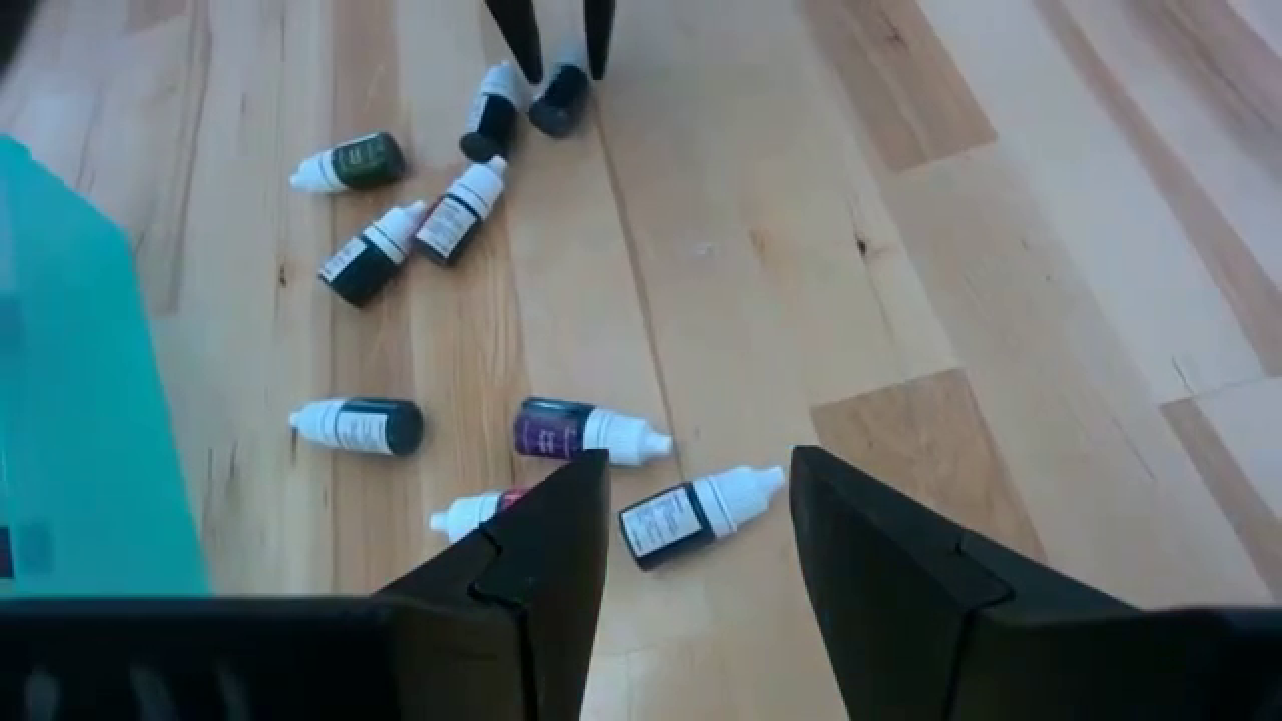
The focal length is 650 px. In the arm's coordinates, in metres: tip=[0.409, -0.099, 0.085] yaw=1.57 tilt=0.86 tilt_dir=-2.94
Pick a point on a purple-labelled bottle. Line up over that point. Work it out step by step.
Purple-labelled bottle: pixel (557, 427)
Going straight down, the gripper lands at: (750, 574)
Gap right in the image ≈ -0.054 m
Gap up in the image ≈ 0.042 m
Image right, in the arm's axes = (cos(yaw), sin(yaw)) = (cos(1.57), sin(1.57)) = (0.001, 1.000)
Image up, in the arm's axes = (-sin(yaw), cos(yaw)) = (-1.000, 0.001)
Move = gap right · image right + gap up · image up = -0.054 · (0.001, 1.000) + 0.042 · (-1.000, 0.001) = (-0.042, -0.054) m
New position = tip + move = (0.409, -0.099) + (-0.042, -0.054) = (0.367, -0.153) m
Distance to move = √((-0.042)² + (-0.054)²) = 0.068 m
Lined up to begin with (within 0.02 m)? 0.068 ≥ 0.02, so no
